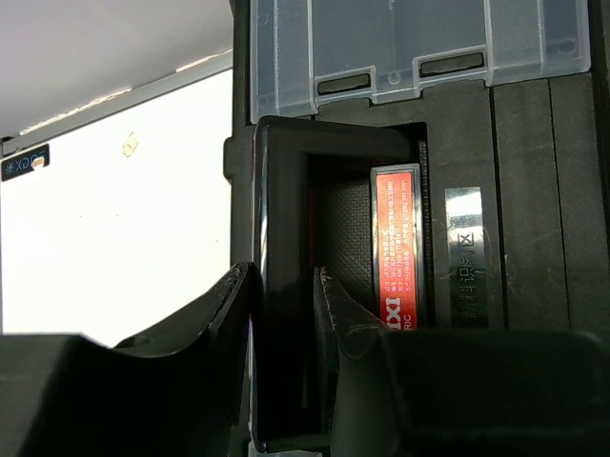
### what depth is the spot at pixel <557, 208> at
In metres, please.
0.121

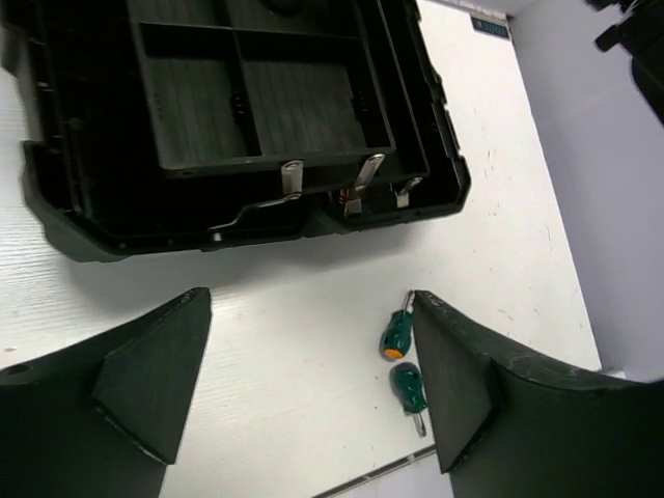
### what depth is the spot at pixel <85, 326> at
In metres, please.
0.368

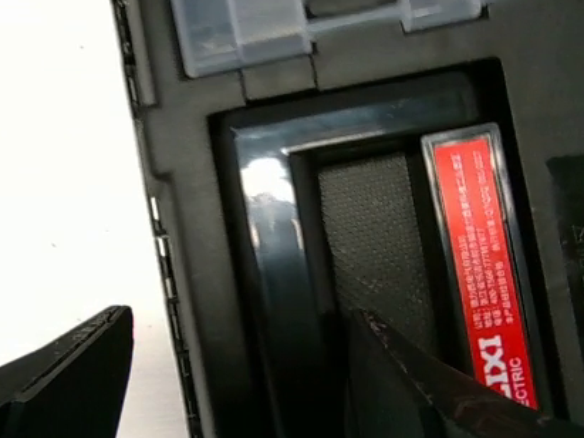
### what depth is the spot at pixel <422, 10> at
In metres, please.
0.151

